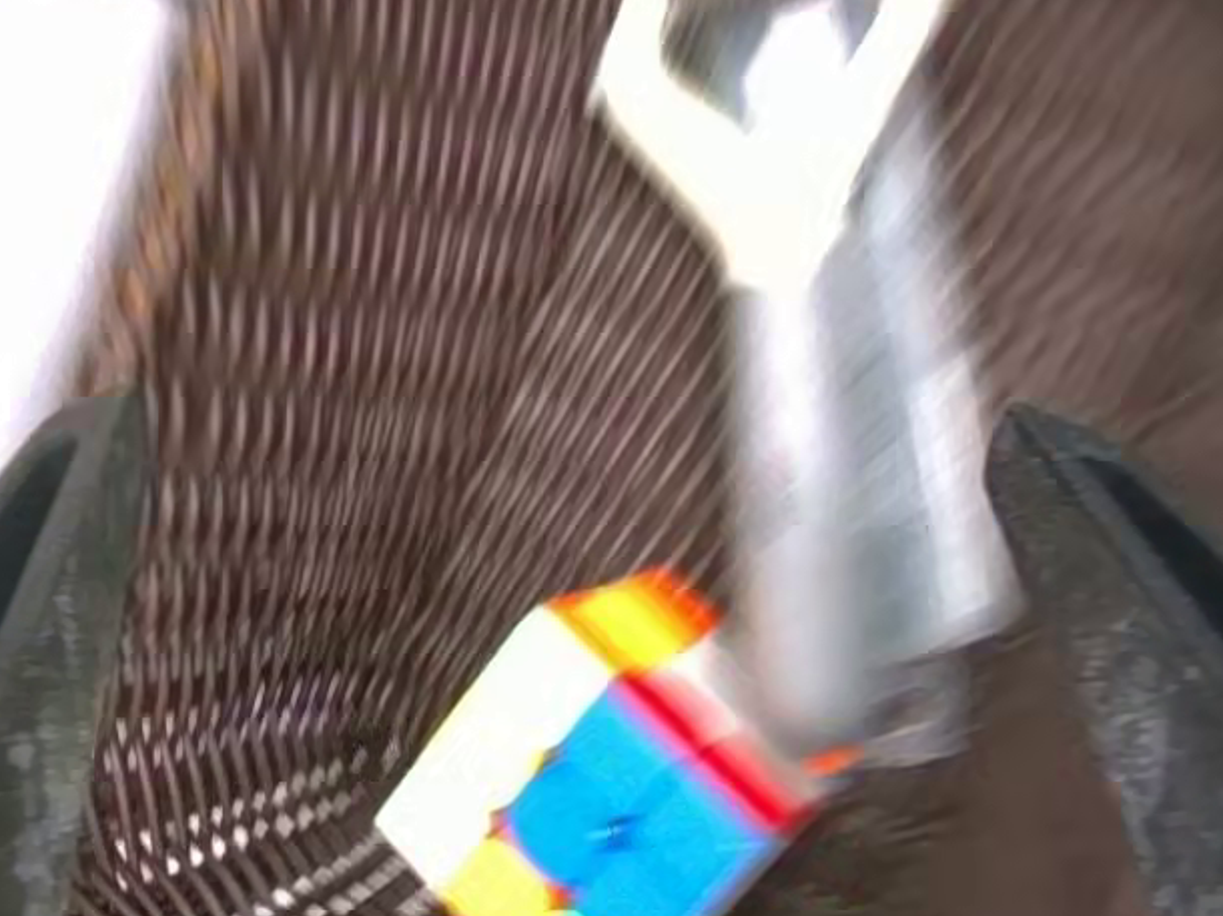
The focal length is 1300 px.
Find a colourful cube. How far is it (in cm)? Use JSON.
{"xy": [590, 810], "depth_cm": 22.9}
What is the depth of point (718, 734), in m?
0.233
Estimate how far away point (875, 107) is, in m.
0.254
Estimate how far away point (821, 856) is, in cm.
26.4
